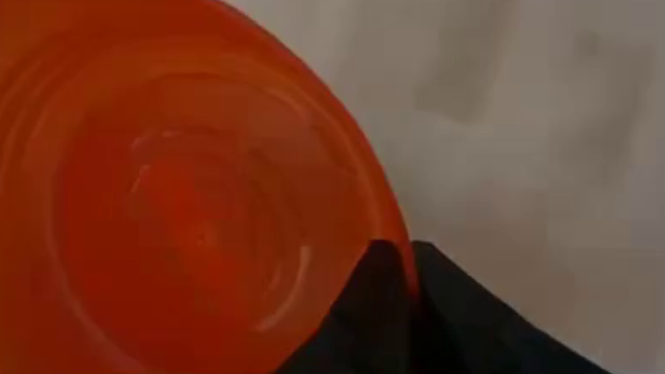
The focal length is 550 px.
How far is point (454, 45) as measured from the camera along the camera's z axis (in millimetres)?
341

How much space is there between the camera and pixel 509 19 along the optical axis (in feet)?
1.086

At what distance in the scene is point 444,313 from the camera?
0.250 feet

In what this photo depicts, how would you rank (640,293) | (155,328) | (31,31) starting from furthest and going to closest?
(640,293) → (155,328) → (31,31)

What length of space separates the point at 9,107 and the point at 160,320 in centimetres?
6.1

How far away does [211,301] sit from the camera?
0.456ft

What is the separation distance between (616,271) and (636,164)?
0.199 feet

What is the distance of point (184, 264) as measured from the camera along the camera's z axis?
0.457ft

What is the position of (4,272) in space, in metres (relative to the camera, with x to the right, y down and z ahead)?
(-0.080, 0.021, 0.138)

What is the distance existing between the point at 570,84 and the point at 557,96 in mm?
10

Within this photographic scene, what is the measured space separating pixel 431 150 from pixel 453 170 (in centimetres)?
1.9

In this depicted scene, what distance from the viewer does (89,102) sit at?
0.126 metres

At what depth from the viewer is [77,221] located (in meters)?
0.138

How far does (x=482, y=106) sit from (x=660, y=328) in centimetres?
15.8

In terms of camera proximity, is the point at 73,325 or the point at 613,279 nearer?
the point at 73,325

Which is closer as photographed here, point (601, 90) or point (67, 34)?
point (67, 34)

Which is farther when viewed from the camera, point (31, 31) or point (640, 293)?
point (640, 293)

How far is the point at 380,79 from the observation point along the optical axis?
0.356m

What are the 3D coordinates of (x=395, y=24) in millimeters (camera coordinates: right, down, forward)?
(42, -106, 357)

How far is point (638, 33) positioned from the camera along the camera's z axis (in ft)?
0.999

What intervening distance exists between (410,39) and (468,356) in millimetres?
311

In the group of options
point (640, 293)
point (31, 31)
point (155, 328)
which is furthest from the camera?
point (640, 293)

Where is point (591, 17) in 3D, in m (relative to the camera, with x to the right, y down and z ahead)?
(0.153, -0.100, 0.315)
